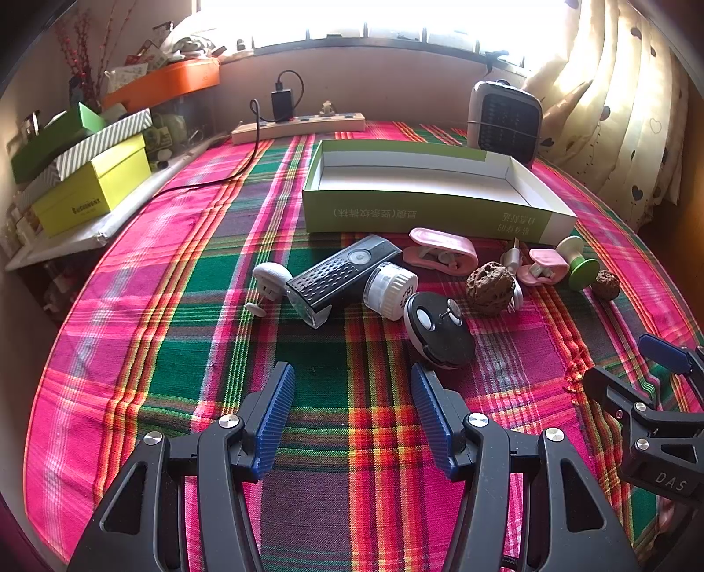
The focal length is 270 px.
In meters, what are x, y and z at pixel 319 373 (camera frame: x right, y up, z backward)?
(-0.016, -0.036, -0.128)

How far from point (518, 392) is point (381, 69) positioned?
68.5 centimetres

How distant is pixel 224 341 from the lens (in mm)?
140

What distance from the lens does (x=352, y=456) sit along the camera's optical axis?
10.1 centimetres

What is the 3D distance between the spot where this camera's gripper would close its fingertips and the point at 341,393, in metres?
0.014

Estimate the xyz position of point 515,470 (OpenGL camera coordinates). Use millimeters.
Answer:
(50, -53, -60)

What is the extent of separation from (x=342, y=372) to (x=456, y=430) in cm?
6.8

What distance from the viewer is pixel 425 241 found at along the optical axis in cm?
15.7

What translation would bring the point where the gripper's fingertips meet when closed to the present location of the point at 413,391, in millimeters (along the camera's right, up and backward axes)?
(27, -5, 18)

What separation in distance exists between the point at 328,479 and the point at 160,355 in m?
0.119

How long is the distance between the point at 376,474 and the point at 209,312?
5.19 inches

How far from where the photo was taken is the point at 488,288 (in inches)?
5.33

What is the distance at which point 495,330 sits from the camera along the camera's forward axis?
0.143m

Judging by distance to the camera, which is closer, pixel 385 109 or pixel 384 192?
pixel 384 192

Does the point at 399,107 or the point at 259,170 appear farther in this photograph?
the point at 399,107

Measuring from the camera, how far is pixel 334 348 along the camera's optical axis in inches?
5.42

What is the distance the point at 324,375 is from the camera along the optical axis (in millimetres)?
127

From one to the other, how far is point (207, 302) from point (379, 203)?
133mm

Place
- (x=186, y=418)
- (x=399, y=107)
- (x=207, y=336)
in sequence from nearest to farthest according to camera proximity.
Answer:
1. (x=186, y=418)
2. (x=207, y=336)
3. (x=399, y=107)

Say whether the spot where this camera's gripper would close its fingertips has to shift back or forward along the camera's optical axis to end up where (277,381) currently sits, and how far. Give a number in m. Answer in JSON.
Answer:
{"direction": "back", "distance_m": 0.031}

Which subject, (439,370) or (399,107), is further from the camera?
(399,107)

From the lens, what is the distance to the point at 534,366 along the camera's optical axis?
125 millimetres

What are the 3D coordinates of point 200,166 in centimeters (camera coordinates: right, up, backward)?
(-24.3, 21.2, -34.7)

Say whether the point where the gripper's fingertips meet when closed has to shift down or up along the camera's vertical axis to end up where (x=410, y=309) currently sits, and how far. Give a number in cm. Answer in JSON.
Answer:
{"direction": "up", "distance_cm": 3.1}

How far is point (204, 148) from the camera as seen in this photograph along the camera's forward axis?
1.467 feet

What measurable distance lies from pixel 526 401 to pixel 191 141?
0.704 m

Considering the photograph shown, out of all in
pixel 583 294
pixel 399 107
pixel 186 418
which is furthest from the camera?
pixel 399 107
